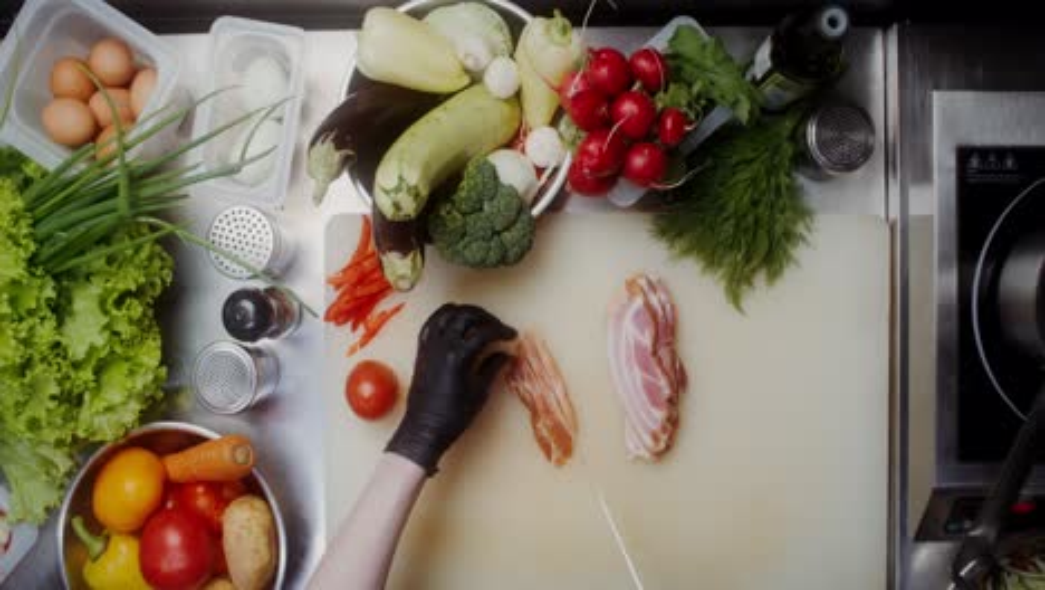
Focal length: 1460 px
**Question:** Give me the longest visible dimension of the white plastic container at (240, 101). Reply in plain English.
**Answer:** The real-world length of the white plastic container at (240, 101) comes to approximately 0.19m.

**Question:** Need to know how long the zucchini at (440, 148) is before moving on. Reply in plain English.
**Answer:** The longest measurement of the zucchini at (440, 148) is around 0.17m.

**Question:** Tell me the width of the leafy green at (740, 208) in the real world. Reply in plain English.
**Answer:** The leafy green at (740, 208) is approximately 0.14m in width.

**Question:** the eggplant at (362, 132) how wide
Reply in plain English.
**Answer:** Width-wise, the eggplant at (362, 132) comes in at 0.07m.

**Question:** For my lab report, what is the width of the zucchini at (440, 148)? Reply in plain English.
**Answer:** The real width of the zucchini at (440, 148) is roughly 0.06m.

